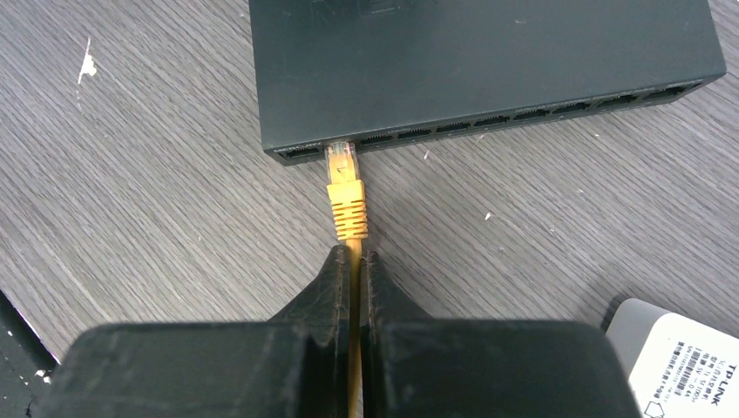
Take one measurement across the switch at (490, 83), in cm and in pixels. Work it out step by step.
True size ≈ 15.5 cm
Endpoints: (256, 83), (709, 83)
Size in the image = 709 - 256 = 453 px
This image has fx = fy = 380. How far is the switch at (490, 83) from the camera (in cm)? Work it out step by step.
Depth = focal length · true size / size in the image = 380 · 15.5 / 453 = 13.0 cm
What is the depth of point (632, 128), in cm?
14.6
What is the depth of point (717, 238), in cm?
13.8
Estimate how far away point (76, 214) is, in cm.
17.0
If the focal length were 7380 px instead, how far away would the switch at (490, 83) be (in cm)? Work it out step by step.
Depth = focal length · true size / size in the image = 7380 · 15.5 / 453 = 252.5 cm
